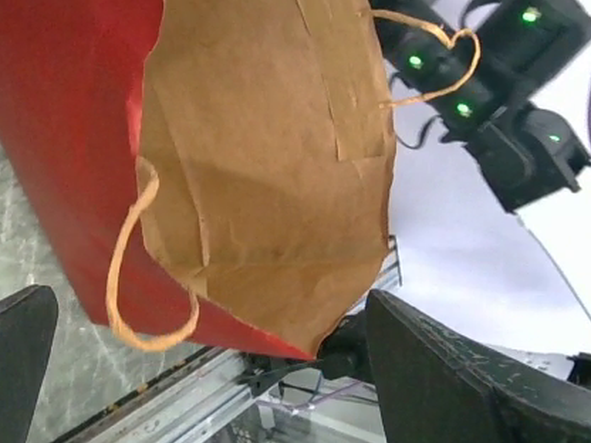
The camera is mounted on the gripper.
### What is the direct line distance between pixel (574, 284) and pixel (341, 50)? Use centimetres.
Estimated: 27.4 cm.

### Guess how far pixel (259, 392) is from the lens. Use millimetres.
I'd say 709 mm.

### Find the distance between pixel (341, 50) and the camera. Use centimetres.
43.8 cm from the camera.

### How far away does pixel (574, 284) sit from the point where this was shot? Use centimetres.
It's 48.7 cm away.

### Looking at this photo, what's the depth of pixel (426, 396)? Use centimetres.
Somewhere near 10.3 cm.

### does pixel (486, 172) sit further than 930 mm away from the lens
No.

